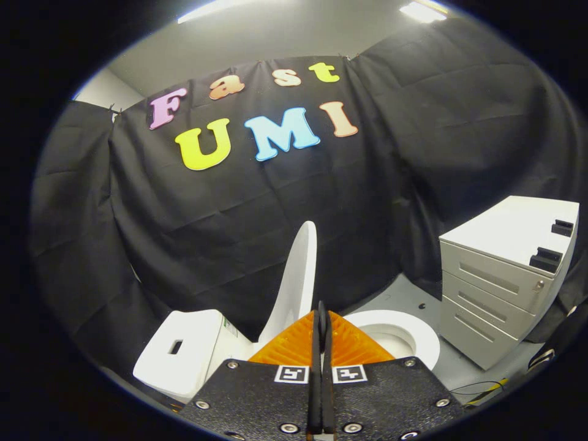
(1) camera to the toilet seat located at x=405, y=327 distance pls
1) 34.9 cm
2) 20.4 cm
Solution: 1)
(2) Am I right that the tank located at x=181, y=354 is closer to the camera than the floor located at x=405, y=297, or not?
1) No
2) Yes
Solution: 2)
(3) What depth does the camera see the spot at x=443, y=340 at?
1) 55.0 cm
2) 26.3 cm
3) 241.3 cm
4) 115.2 cm
Solution: 1)
(4) i need the depth for the spot at x=291, y=204
1) 104.8 cm
2) 153.8 cm
Solution: 1)
(5) What's the distance to the spot at x=345, y=81 from the camera position?
1) 108.3 cm
2) 58.7 cm
3) 199.6 cm
Solution: 1)
(6) The spot at x=263, y=318 is how far from the camera?
1) 957.5 cm
2) 456.3 cm
3) 217.4 cm
4) 103.6 cm
Solution: 4)
(7) Work out how far the floor located at x=405, y=297 is from the tank located at x=181, y=354.
1) 260.3 cm
2) 57.0 cm
3) 556.4 cm
4) 121.8 cm
Solution: 4)
(8) Where along the depth axis is the spot at x=403, y=293, counting from the camera?
1) 106.8 cm
2) 166.4 cm
3) 68.5 cm
Solution: 1)
